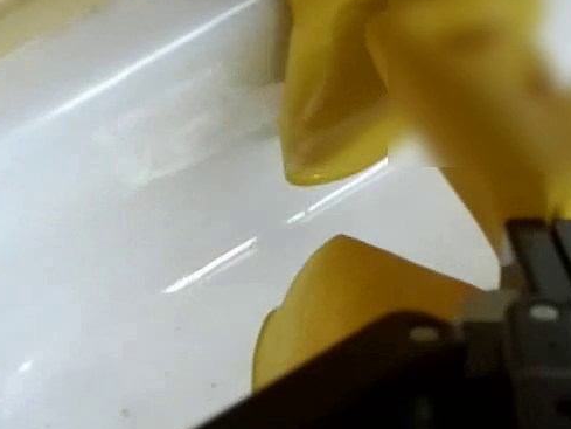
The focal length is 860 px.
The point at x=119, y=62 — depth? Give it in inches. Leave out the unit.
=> 10.0
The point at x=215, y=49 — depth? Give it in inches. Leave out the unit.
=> 10.5
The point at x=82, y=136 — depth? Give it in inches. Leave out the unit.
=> 10.8
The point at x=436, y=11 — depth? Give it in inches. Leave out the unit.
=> 8.6
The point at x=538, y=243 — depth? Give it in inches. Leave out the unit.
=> 6.0
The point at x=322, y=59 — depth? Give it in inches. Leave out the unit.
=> 9.2
